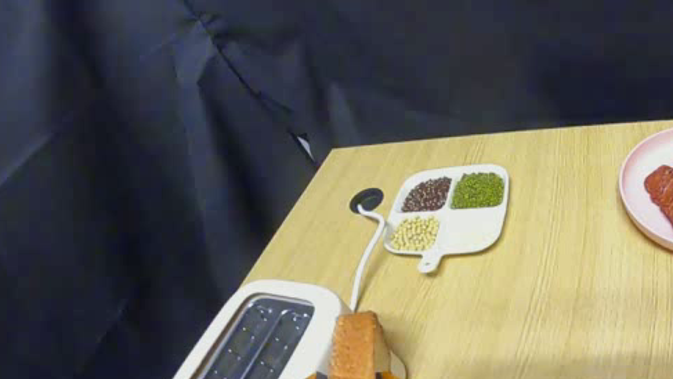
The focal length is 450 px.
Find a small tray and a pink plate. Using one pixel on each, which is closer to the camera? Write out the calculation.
Small tray: pixel (470, 227), depth ≈ 52.0 cm
Pink plate: pixel (661, 151), depth ≈ 46.9 cm
Compare the depths: 46.9 < 52.0
Answer: pink plate
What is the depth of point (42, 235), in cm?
68.9
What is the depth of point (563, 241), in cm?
46.2
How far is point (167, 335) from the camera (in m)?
0.889
